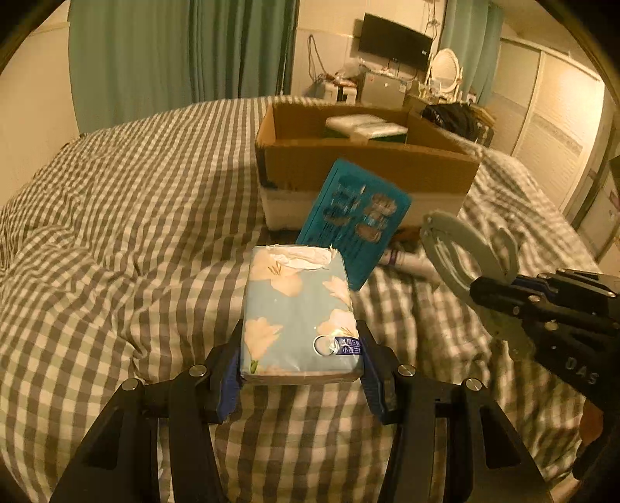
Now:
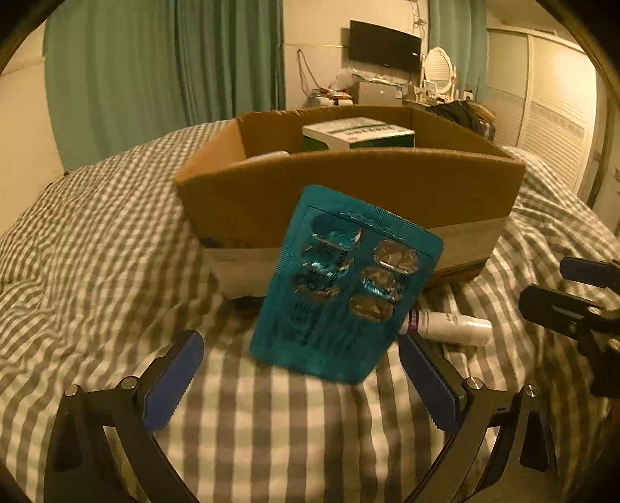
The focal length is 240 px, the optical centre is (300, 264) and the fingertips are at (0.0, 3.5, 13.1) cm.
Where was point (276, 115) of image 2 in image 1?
[303, 107]
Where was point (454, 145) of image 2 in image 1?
[433, 145]
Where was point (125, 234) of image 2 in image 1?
[164, 186]
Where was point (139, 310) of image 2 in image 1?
[187, 241]
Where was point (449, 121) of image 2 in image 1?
[434, 126]
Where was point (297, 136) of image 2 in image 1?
[319, 124]
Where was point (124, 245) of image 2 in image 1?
[165, 194]
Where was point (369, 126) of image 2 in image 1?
[376, 123]
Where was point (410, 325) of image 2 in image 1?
[391, 258]
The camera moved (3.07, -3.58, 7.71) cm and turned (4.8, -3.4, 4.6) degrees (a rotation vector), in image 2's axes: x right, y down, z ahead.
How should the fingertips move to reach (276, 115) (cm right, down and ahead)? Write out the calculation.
Same point in image 1: (303, 107)
Lens distortion: large, but it has little effect on this depth
With the camera's turn undone = (303, 107) rotated by (-4.8, 3.4, -4.6) degrees = (306, 134)
Disparity in x = 306 - 276 = 30 px
Pixels from centre = 306 - 300 = 6 px
Depth = (focal length * move right - pixels from centre * move ahead) / disparity = (240 * 3.07 - 6 * 7.71) / 30 = (736.8 - 46.26) / 30 = 690.54 / 30 = 23.0 cm
Right of the camera ~ -2.7 cm
Down from the camera ~ -16.8 cm
Offset = (right, down, depth) - fingertips = (-2.7, -16.8, 23.0) - (0.0, 3.5, 13.1) = (-2.7, -20.3, 9.9) cm
Is that point where the fingertips would close? no
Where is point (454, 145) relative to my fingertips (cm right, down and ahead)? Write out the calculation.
Same point in image 1: (433, 145)
Lens distortion: too large to triangulate
Estimated depth ~ 17.2 cm
Right of the camera ~ 14.7 cm
Down from the camera ~ -11.4 cm
Offset = (right, down, depth) - fingertips = (14.7, -11.4, 17.2) - (0.0, 3.5, 13.1) = (14.7, -14.9, 4.1) cm
Is that point where the fingertips would close? no
